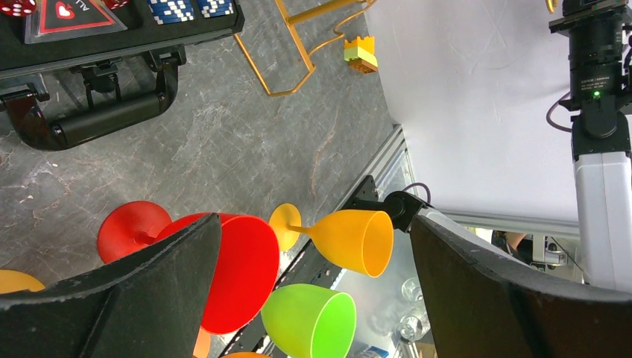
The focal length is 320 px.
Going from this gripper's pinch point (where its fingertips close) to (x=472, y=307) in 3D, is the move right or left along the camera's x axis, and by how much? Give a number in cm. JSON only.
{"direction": "right", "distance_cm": 4.4}

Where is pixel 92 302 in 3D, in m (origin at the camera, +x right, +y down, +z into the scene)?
(-0.045, 0.024, 0.063)

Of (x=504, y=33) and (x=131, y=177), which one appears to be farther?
(x=504, y=33)

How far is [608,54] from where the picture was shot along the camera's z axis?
42.7 centimetres

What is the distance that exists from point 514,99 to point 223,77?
58.8 centimetres

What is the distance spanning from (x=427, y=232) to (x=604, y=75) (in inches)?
19.16

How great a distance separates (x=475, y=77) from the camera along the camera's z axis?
68.0 cm

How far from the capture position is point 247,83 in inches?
17.31

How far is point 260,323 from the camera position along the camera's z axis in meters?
0.47

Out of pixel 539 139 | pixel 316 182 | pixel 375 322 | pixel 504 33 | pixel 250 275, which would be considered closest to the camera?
pixel 250 275

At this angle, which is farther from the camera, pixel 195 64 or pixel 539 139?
pixel 539 139

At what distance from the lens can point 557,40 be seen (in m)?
0.57

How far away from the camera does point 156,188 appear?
1.141ft

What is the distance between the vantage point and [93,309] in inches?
2.49

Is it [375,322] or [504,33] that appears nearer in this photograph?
[504,33]

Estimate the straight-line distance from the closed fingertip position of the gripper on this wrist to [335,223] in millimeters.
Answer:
271

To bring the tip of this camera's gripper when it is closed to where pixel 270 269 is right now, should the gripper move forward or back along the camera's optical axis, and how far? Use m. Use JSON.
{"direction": "forward", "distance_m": 0.117}

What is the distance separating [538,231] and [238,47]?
80.1 centimetres

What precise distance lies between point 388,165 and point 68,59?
26.02 inches

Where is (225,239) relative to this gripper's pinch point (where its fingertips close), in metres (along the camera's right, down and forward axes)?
(-0.076, 0.030, 0.111)

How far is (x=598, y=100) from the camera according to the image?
0.43 meters

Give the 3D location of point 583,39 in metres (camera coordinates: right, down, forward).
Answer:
(0.364, -0.194, 0.442)

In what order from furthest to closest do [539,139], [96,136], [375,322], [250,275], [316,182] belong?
[375,322]
[539,139]
[316,182]
[96,136]
[250,275]

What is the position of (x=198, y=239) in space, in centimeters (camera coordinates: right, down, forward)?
(-4.5, 2.2, 11.9)

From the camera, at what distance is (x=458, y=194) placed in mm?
875

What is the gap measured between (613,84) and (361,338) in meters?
0.64

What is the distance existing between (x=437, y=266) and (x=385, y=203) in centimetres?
47.8
